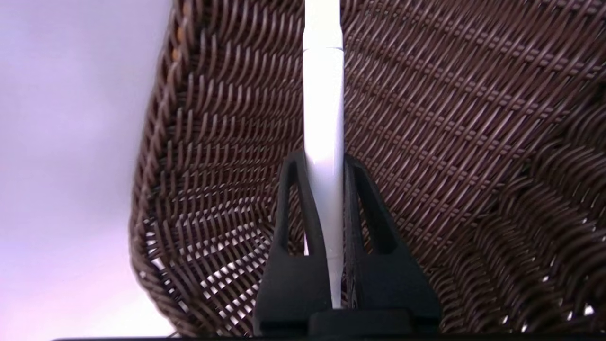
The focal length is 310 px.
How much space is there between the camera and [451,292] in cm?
16.0

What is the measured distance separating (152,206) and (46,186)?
57 millimetres

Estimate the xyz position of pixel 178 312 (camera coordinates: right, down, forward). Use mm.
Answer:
(-80, 90, 195)

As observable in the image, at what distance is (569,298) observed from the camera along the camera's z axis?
0.100m

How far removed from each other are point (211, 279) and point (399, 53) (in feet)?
0.630

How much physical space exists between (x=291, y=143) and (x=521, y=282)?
0.160m

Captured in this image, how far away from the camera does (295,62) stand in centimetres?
18.6

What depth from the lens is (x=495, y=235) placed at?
6.02 inches

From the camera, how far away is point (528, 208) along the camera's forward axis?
0.141 metres

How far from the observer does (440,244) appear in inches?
7.19

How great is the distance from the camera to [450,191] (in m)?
0.175

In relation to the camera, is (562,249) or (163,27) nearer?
(562,249)

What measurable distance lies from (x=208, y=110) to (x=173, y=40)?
40mm

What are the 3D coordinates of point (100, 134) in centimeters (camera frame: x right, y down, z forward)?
(-11.4, -2.2, 17.1)

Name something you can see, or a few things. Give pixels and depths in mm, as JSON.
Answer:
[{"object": "slim white pen", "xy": [323, 103], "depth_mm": 157}]

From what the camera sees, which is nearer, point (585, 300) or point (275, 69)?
point (585, 300)

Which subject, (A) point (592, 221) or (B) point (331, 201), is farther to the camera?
(B) point (331, 201)

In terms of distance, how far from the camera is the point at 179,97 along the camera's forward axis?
0.502 ft
